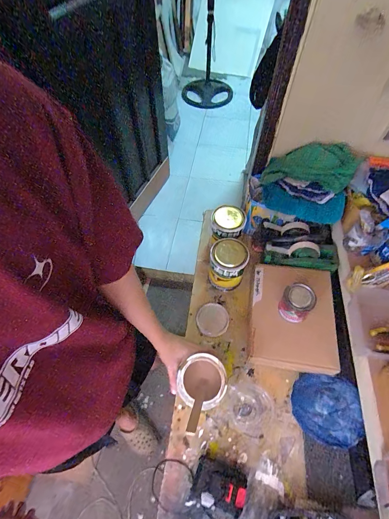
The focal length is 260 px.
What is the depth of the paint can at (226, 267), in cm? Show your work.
Endpoints: (228, 237), (228, 290)
Real size ≈ 15.2 cm
Apparent size = 290 − 237 = 53 px
Depth = focal length × real size ÷ apparent size = 260 × 15.2 ÷ 53 = 74.6 cm
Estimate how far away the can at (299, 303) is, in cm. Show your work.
Endpoints: (297, 283), (297, 323)
Real size ≈ 9.8 cm
Apparent size = 323 − 283 = 40 px
Depth = focal length × real size ÷ apparent size = 260 × 9.8 ÷ 40 = 63.7 cm
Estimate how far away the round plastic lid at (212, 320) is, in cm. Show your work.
Endpoints: (212, 302), (212, 337)
Real size ≈ 10.0 cm
Apparent size = 337 − 302 = 35 px
Depth = focal length × real size ÷ apparent size = 260 × 10.0 ÷ 35 = 74.3 cm
